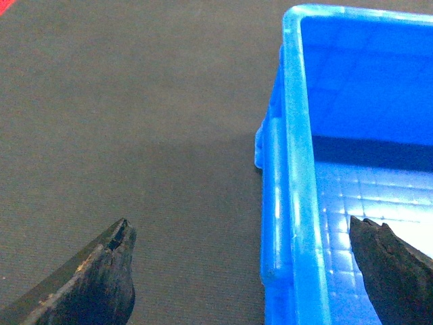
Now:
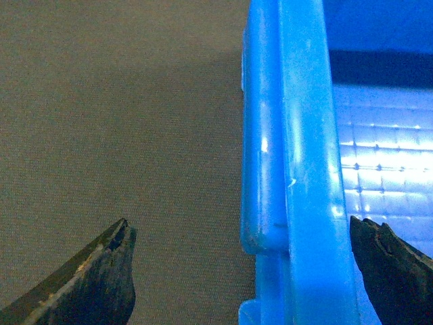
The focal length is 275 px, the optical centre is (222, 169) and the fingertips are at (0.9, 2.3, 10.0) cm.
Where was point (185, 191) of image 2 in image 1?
[207, 245]
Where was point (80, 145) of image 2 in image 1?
[123, 202]
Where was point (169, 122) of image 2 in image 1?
[196, 187]
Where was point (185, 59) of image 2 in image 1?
[210, 138]
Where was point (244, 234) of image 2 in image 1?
[264, 270]
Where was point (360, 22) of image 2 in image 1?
[347, 120]
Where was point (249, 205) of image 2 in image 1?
[267, 250]
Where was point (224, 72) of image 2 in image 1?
[241, 149]
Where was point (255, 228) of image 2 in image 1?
[272, 265]
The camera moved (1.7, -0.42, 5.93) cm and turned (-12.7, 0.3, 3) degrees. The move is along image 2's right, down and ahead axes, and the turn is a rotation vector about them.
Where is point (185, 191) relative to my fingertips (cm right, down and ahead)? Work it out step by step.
In image 1: (207, 245)
Lens distortion: small
With the camera's turn undone = (207, 245) rotated by (12.7, -0.3, -3) degrees = (208, 183)
Disparity in x = 208 - 185 = 23 px
Pixels from centre = 208 - 222 = -14 px
Depth = (focal length · move right - pixels from centre · move ahead) / disparity = (275 · 1.7 - (-14) · 5.93) / 23 = (467.5 - (-83.02)) / 23 = 550.52 / 23 = 23.9 cm
Right of the camera = (x - centre x) · depth / focal length = (185 - 222) · 23.9 / 275 = -3.2 cm
Down from the camera = (y - centre y) · depth / focal length = (191 - 169) · 23.9 / 275 = 1.9 cm
From the fingertips = (right, down, depth) - fingertips = (-3.2, 1.9, 23.9) - (0.9, 2.3, 10.0) = (-4.1, -0.4, 13.9) cm
Between the fingers? no
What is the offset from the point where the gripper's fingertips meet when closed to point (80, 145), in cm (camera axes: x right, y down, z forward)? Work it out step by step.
In image 1: (123, 202)
Lens distortion: small
With the camera's turn undone = (123, 202) rotated by (12.7, -0.3, -3) degrees = (122, 146)
Disparity in x = 122 - 80 = 42 px
Pixels from centre = 122 - 222 = -100 px
Depth = (focal length · move right - pixels from centre · move ahead) / disparity = (275 · 1.7 - (-100) · 5.93) / 42 = (467.5 - (-593)) / 42 = 1060.5 / 42 = 25.2 cm
Right of the camera = (x - centre x) · depth / focal length = (80 - 222) · 25.2 / 275 = -13.0 cm
Down from the camera = (y - centre y) · depth / focal length = (145 - 169) · 25.2 / 275 = -2.2 cm
From the fingertips = (right, down, depth) - fingertips = (-13.0, -2.2, 25.2) - (0.9, 2.3, 10.0) = (-13.9, -4.5, 15.2) cm
Between the fingers? no
